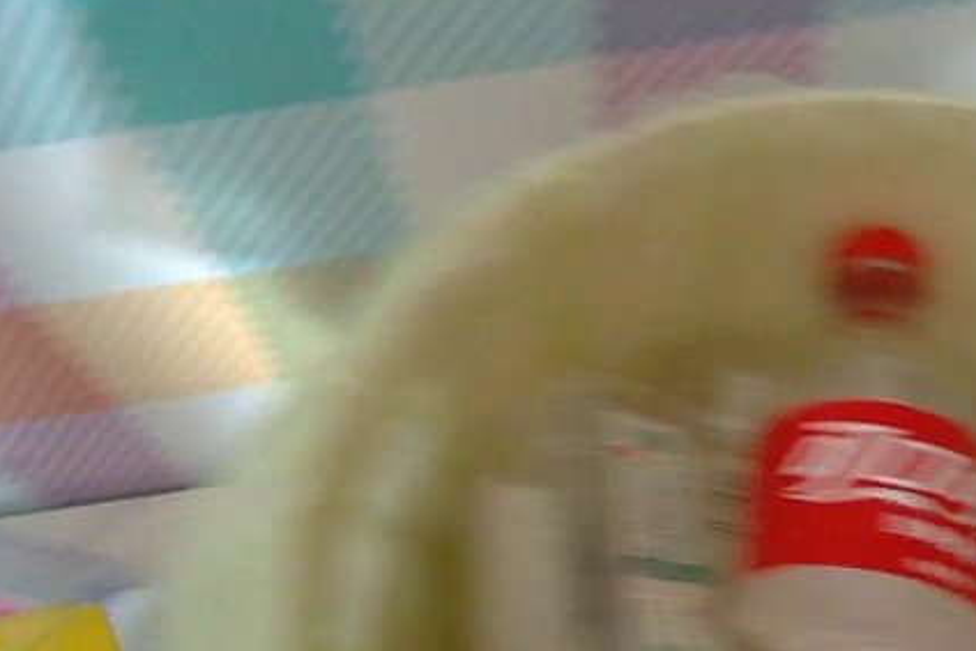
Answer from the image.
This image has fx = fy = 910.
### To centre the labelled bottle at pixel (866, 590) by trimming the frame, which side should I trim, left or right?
Left

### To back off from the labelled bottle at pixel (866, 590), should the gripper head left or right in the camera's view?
Left

